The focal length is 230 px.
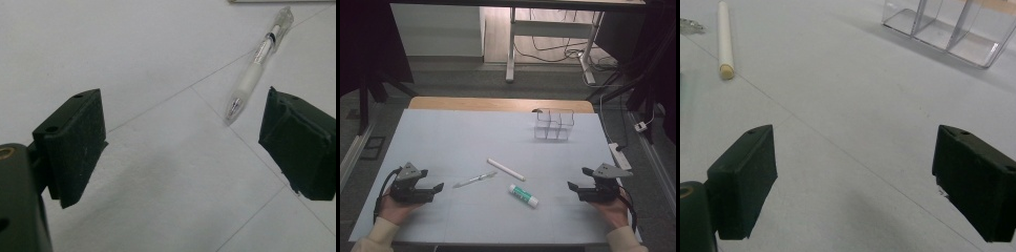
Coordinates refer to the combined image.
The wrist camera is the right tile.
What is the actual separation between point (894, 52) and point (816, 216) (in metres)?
0.183

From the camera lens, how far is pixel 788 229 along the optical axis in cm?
13.0

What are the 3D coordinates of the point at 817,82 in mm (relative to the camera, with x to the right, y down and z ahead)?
(-28, -39, 210)

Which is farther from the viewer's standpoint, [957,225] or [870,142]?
[870,142]

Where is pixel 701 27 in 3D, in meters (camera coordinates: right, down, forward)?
(-0.167, -0.112, 0.254)

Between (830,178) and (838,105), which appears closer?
(830,178)

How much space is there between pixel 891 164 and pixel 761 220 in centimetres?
9.0

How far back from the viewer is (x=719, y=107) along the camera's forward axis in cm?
18.5

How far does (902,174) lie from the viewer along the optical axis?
158 millimetres

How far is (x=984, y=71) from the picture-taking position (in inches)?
9.18

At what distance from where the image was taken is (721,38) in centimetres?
23.0

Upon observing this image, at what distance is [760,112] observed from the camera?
0.604ft

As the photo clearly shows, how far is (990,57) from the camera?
0.241 meters

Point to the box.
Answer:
(956,25)

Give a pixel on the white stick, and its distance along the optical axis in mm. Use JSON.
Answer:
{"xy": [724, 39], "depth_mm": 230}

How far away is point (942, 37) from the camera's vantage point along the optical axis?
26.2 centimetres

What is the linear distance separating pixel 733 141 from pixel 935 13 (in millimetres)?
228

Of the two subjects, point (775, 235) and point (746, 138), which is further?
point (775, 235)

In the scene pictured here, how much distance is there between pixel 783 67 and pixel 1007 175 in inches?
7.88
